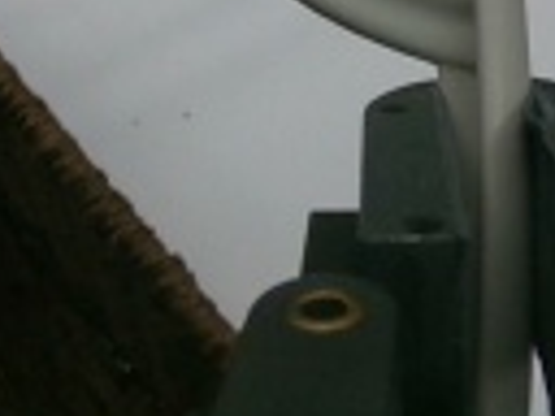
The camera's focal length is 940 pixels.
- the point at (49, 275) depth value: 324 mm.
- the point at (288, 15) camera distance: 407 mm.
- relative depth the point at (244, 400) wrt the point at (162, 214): -294 mm.
